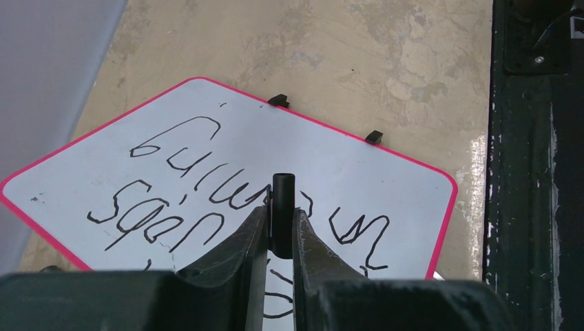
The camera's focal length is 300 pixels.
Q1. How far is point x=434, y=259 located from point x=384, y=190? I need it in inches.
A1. 3.4

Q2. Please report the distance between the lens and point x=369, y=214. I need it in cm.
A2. 30.2

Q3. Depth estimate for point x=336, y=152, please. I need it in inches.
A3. 14.4

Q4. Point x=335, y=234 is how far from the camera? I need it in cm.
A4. 28.4

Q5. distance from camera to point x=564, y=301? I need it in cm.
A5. 30.0

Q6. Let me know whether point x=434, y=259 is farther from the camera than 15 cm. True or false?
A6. true

